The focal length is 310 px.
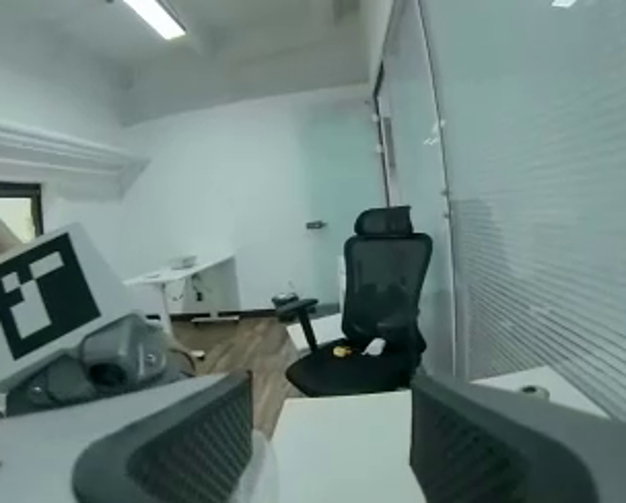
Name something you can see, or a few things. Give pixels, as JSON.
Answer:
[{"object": "glass wall", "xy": [544, 137]}]

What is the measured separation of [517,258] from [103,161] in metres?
3.672

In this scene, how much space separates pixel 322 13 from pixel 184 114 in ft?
6.394

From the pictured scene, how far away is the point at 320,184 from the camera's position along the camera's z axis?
3.232 meters

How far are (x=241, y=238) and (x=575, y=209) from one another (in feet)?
10.492

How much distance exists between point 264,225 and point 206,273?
2.869 feet

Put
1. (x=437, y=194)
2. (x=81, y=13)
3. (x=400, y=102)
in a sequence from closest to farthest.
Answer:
(x=437, y=194) → (x=400, y=102) → (x=81, y=13)

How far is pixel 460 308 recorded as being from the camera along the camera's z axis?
120.4 cm

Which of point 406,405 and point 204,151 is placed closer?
point 406,405

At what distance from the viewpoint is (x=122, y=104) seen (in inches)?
132.99

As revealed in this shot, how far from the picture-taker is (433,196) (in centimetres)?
138.7

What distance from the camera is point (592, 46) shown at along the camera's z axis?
1.092 ft

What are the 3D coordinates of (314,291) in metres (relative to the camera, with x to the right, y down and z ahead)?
(0.009, 0.438, 3.380)

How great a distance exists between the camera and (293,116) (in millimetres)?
3177

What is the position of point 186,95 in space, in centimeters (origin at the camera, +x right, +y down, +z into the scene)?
(-152.1, -179.8, 329.0)

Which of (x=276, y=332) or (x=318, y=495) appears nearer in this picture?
(x=318, y=495)

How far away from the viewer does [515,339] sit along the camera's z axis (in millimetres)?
761

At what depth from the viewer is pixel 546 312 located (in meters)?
0.605
